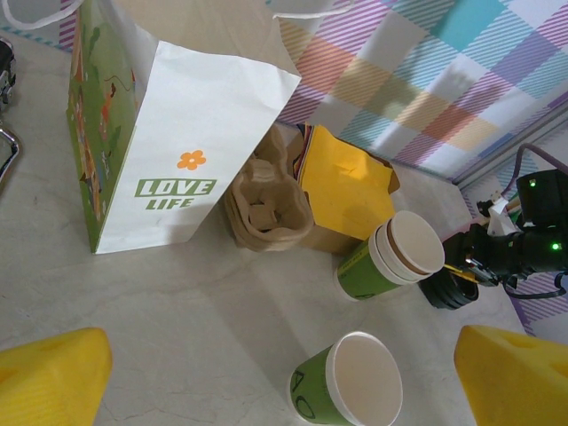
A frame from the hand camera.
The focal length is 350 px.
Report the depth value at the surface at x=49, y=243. ~14.2 in
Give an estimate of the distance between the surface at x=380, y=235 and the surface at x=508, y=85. ~20.2 in
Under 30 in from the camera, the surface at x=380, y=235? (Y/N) Y
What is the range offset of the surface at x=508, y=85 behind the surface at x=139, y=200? ~15.2 in
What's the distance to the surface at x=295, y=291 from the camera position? ~19.0 in
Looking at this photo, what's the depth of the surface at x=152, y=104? ~9.1 in
